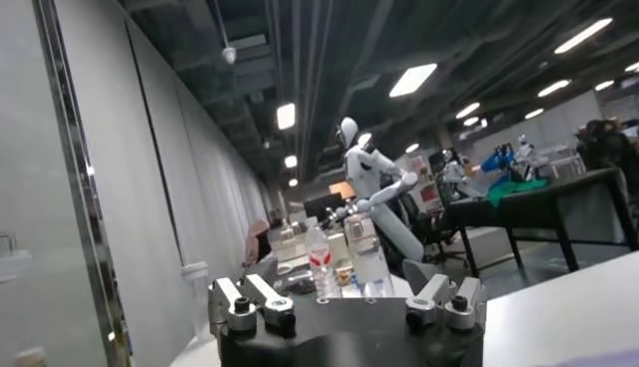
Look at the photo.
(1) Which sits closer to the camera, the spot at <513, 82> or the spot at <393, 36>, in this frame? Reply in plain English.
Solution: The spot at <393, 36> is closer to the camera.
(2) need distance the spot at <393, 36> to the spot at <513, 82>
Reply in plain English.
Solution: Around 4.02 meters.
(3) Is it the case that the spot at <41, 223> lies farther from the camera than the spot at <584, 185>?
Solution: no
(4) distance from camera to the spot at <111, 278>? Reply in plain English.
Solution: Somewhere near 0.63 meters.
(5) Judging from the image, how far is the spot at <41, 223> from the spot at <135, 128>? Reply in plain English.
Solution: About 2.34 meters.
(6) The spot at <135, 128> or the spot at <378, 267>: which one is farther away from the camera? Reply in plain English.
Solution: Farther: the spot at <135, 128>
